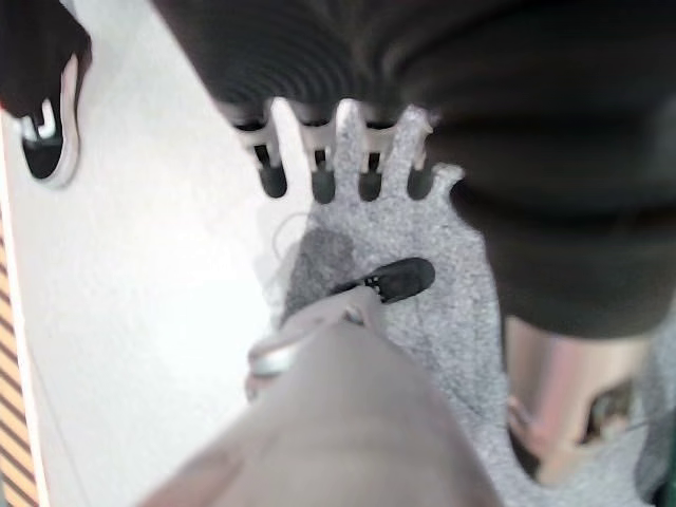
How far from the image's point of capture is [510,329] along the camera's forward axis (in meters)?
0.067

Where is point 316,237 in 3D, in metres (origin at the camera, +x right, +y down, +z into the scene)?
(-0.055, -0.070, 0.637)

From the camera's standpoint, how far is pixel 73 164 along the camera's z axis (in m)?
0.671

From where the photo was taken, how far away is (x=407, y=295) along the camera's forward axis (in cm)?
59.7

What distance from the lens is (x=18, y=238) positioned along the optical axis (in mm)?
700

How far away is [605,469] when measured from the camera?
24.44 inches

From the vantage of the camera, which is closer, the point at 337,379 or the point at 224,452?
the point at 224,452

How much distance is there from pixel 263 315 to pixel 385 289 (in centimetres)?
25.0

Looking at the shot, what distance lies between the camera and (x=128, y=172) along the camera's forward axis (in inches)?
26.48

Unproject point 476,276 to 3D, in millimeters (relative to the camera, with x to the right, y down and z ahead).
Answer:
(245, 6, 611)

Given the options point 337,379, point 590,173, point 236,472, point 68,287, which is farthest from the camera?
point 68,287

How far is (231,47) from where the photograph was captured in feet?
0.209

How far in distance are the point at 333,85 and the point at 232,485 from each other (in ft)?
0.350

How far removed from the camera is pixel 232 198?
653mm

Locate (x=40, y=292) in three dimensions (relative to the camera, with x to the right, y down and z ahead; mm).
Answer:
(-645, 40, 700)

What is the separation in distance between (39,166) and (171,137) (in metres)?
0.263

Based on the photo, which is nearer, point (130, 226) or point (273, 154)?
point (273, 154)

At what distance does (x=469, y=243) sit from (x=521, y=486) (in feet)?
1.548

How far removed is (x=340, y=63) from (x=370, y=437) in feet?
0.390

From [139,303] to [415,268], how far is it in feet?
1.833

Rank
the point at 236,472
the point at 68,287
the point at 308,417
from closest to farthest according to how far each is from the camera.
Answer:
1. the point at 236,472
2. the point at 308,417
3. the point at 68,287

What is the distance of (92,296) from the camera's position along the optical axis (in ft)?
2.259

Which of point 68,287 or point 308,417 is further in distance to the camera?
point 68,287
